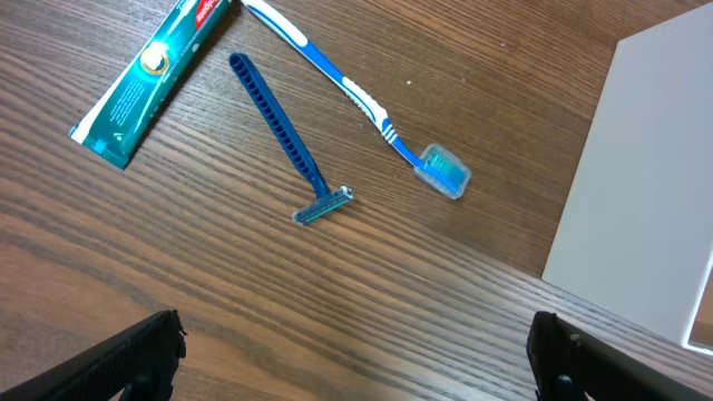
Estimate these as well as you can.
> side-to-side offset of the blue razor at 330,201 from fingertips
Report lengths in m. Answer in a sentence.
Laterally, the blue razor at 330,201 lies away from the gripper tips by 0.017 m left.
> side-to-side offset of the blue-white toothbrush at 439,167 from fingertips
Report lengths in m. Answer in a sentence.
Laterally, the blue-white toothbrush at 439,167 lies away from the gripper tips by 0.055 m right.
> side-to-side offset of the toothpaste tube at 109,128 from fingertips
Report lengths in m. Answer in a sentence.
Laterally, the toothpaste tube at 109,128 lies away from the gripper tips by 0.148 m left.
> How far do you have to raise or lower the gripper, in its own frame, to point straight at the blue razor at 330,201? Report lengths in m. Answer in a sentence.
The TCP, moving up or down in the end effector's frame to center on the blue razor at 330,201, needs to go 0.029 m down.
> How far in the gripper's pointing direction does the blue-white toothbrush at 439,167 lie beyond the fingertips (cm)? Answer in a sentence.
Depth-wise, along the approach, the blue-white toothbrush at 439,167 lies in front of the fingers by 15.5 cm.
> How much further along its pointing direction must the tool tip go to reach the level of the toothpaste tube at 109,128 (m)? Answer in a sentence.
Looking down the gripper's axis, the fingertips are behind the toothpaste tube at 109,128 by 0.141 m.
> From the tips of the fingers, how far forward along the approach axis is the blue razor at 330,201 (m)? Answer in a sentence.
The gripper's remaining advance to be level with the blue razor at 330,201 is 0.136 m.
